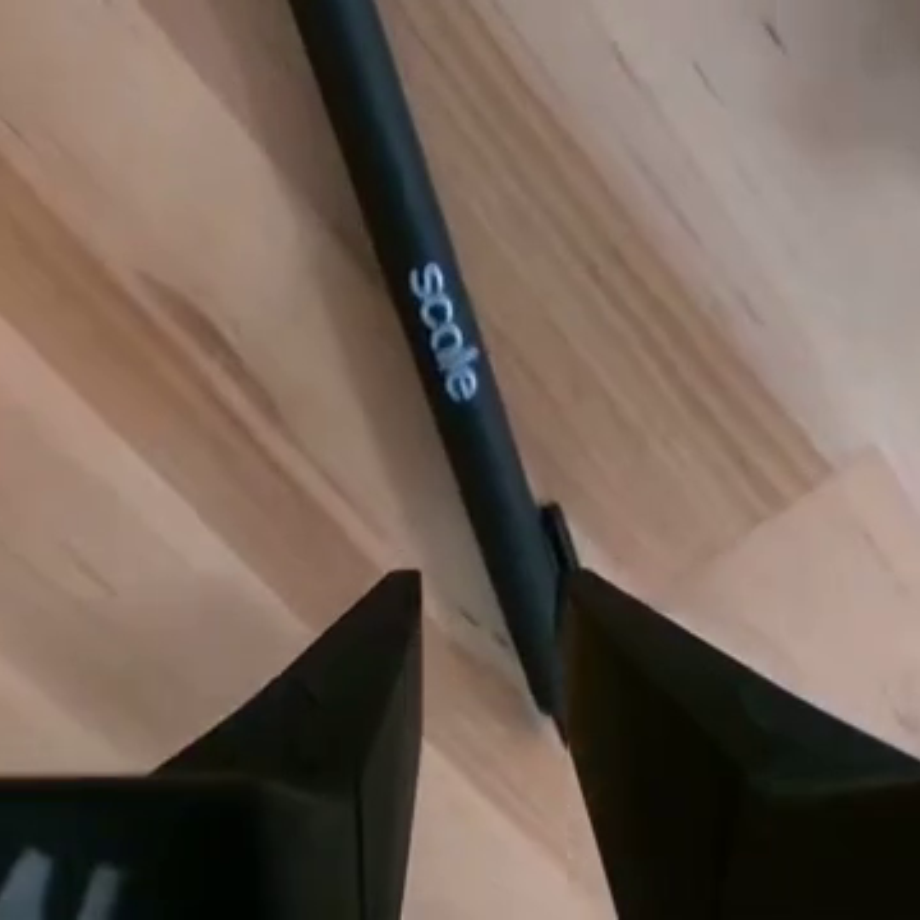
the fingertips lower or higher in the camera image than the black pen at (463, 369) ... lower
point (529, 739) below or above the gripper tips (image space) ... below
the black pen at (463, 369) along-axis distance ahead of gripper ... 2cm
